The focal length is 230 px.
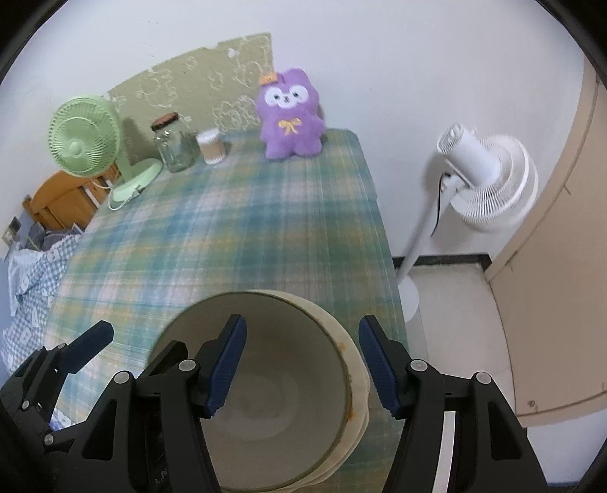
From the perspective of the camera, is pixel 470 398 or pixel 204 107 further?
pixel 204 107

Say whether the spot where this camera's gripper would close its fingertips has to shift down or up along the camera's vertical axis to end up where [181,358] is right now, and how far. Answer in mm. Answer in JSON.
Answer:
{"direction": "down", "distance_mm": 19}

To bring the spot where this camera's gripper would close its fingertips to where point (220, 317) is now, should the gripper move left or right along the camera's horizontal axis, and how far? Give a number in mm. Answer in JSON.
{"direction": "left", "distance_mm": 55}

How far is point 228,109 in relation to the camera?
490mm

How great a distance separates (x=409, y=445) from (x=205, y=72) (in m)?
0.666

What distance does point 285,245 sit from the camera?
32.7cm

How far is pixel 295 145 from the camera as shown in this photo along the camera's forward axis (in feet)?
1.419

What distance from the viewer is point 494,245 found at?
0.926 metres

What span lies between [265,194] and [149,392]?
0.372 metres

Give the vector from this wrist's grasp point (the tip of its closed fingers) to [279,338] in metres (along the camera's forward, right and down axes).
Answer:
(0.017, -0.016, 0.015)

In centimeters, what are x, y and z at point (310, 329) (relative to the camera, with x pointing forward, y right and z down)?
(13.6, 0.5, 4.2)

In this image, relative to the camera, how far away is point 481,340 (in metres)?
0.838

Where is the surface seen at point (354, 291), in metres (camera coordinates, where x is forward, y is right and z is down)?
(0.277, 0.063, 0.039)

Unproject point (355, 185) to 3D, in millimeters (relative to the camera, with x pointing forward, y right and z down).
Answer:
(393, 95, -131)

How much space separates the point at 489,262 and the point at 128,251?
1497 mm

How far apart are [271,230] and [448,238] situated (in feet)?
3.010

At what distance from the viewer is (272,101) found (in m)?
0.400

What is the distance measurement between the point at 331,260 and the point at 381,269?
0.220ft

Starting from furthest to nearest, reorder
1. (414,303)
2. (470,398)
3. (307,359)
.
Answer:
(414,303) → (307,359) → (470,398)

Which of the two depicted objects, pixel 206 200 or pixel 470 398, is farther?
pixel 206 200

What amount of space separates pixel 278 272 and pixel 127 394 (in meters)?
0.253

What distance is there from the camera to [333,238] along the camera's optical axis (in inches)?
12.90

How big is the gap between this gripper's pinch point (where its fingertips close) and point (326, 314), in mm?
94

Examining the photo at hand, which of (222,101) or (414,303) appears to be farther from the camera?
(414,303)

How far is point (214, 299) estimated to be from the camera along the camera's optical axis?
14.8 centimetres

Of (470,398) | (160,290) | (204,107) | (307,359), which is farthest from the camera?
(204,107)

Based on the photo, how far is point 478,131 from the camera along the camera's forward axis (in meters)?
0.477
